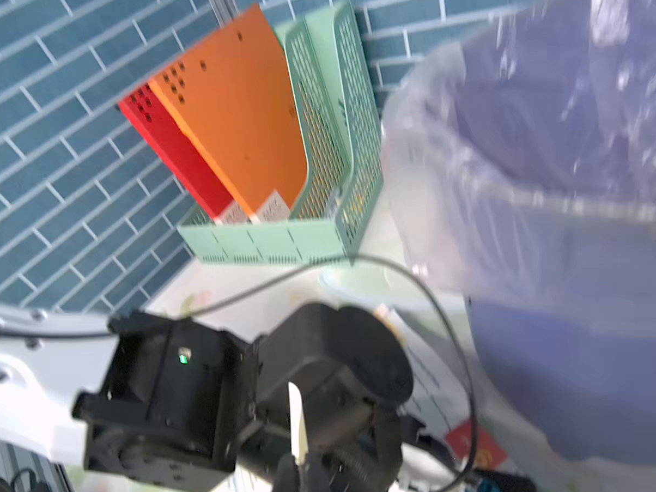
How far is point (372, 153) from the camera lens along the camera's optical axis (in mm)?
646

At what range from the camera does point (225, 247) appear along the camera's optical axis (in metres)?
0.67

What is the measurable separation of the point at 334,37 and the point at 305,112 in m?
0.11

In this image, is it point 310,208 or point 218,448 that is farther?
point 310,208

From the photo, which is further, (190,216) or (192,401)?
(190,216)

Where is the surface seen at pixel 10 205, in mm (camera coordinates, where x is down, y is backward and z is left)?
(-60, -525, 501)

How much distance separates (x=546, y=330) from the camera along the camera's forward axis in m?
0.23

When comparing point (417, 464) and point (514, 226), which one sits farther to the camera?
point (417, 464)

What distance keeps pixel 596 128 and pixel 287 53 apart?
399mm

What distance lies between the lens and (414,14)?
564 mm

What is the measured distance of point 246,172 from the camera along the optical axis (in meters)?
0.58

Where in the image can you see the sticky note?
[296, 419]

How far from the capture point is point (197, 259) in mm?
727

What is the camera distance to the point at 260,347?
192mm

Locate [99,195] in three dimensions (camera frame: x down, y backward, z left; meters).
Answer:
(-0.085, -0.625, 0.416)

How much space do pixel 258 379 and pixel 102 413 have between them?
0.07m

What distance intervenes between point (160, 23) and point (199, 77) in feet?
0.82

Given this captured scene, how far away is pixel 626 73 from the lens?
0.31 metres
